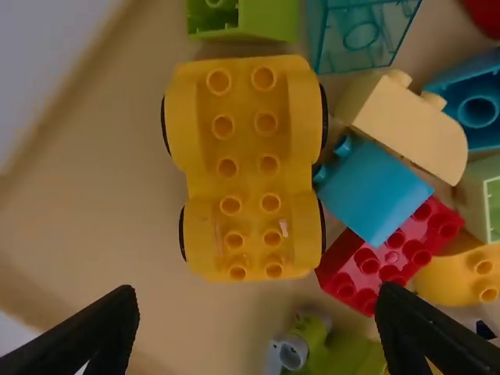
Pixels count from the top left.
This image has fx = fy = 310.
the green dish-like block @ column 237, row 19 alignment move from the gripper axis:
0.3 in left / 3.1 in up
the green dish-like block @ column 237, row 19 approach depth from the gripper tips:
2.1 in
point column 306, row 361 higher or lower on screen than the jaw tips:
lower
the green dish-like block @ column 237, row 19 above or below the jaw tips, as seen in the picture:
above
